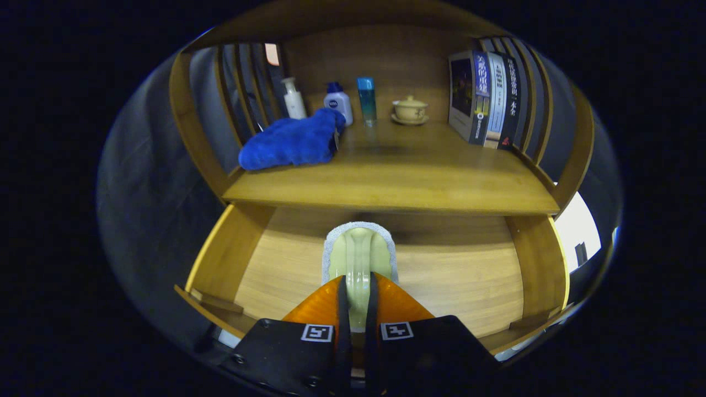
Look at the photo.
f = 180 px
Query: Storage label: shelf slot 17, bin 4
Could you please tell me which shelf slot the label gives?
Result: Slot 17
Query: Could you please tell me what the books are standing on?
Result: The books are standing on the upper wooden shelf.
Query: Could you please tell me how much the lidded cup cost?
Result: The photo can't tell me that.
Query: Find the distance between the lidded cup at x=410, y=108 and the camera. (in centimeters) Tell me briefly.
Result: Somewhere near 33.3 cm.
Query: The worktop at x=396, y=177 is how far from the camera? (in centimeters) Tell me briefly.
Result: That's 21.7 cm.
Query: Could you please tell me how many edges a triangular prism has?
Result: Nine edges
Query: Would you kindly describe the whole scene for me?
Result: A fisheye view shows a wooden shelf unit with a blue cloth, some bottles, a lidded cup and a few upright books on its upper level. Below, a gripper with orange and black parts is at a pale green object with a light grey edge. Dark surroundings fill the edges of the view.
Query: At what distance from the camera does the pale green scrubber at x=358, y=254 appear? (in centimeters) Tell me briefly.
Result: 14.1 cm or so.
